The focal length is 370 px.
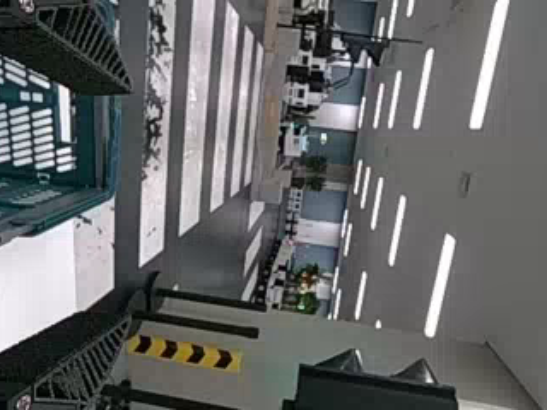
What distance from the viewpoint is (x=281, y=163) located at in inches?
386.32

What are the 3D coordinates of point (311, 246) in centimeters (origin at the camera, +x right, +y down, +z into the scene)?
(157.2, 172.5, 1528.5)

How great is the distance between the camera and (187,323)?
7.988 feet

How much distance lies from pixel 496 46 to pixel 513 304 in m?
2.46

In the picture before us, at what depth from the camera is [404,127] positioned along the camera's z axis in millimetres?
7077

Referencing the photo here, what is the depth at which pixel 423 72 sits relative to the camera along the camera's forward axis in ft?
20.31

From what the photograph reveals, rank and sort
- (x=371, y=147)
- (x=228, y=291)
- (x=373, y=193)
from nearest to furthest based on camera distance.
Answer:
1. (x=228, y=291)
2. (x=373, y=193)
3. (x=371, y=147)

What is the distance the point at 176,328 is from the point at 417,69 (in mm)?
6098

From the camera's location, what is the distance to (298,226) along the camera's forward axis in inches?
600.92

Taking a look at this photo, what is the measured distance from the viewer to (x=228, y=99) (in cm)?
429.4

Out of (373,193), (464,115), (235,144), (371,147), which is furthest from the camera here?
(371,147)

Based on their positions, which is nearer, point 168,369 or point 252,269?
point 168,369

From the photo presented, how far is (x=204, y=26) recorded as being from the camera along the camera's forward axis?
3172 mm

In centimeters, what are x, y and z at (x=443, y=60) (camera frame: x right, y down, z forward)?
(240.2, -204.6, 521.0)

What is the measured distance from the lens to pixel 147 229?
8.637 feet

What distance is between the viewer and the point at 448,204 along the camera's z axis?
427.8cm

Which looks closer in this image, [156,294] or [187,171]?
[156,294]

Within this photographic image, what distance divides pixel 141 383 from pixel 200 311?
747 mm

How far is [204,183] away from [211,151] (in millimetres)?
358

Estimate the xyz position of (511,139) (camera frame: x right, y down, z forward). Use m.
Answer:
(1.997, -0.552, 3.090)

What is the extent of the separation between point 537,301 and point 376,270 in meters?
5.22

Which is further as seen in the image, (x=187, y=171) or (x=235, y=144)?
(x=235, y=144)

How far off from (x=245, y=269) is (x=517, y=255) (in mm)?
5191
